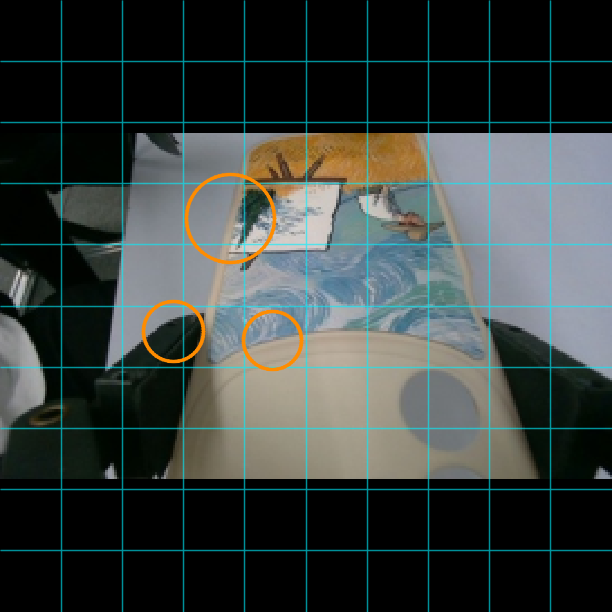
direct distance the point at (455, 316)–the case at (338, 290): 3.1 cm.
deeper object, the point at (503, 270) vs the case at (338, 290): The point at (503, 270).
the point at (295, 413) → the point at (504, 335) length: 5.7 cm.
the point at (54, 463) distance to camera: 4.5 cm.
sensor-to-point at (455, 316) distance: 8.0 cm.
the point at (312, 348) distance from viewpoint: 7.9 cm.
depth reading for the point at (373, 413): 7.0 cm.
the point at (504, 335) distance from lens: 8.1 cm.
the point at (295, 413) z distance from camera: 7.1 cm.
